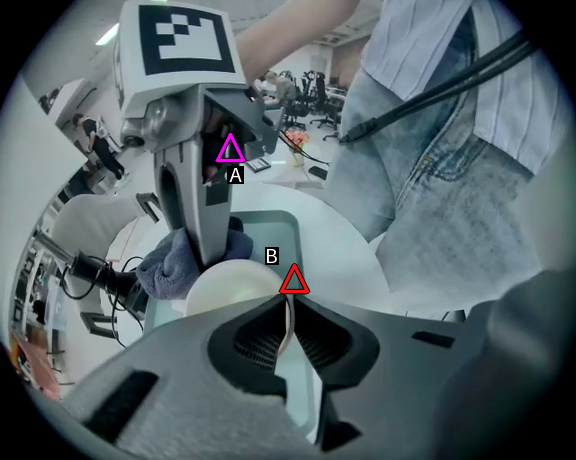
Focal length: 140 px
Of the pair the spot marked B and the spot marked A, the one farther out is the spot marked B.
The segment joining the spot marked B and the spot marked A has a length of 171 mm.
